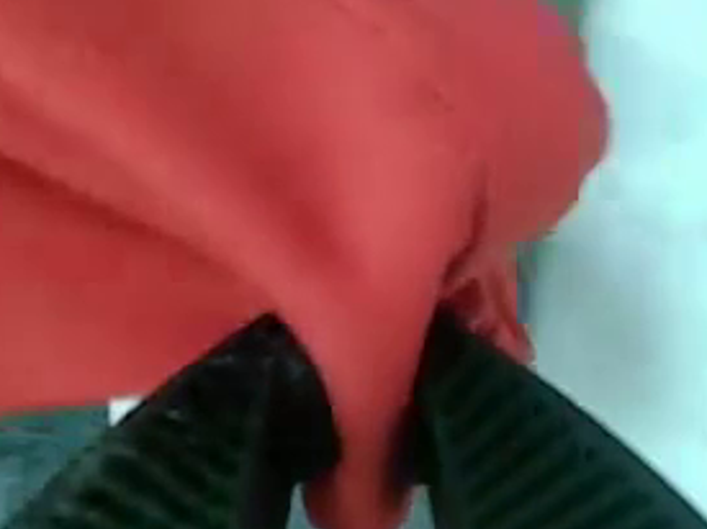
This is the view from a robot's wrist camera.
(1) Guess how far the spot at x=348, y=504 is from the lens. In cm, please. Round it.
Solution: 13
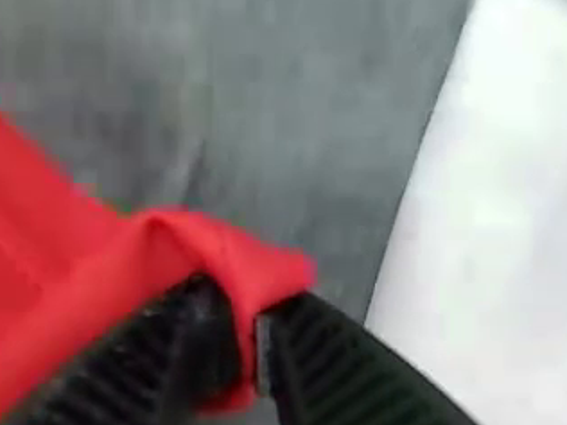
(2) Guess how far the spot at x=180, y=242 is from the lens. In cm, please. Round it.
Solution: 14
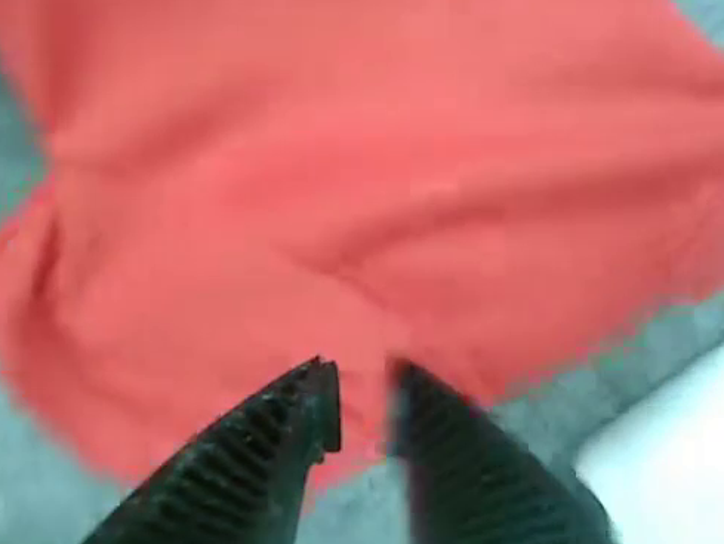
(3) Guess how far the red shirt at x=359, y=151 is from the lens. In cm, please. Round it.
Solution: 19
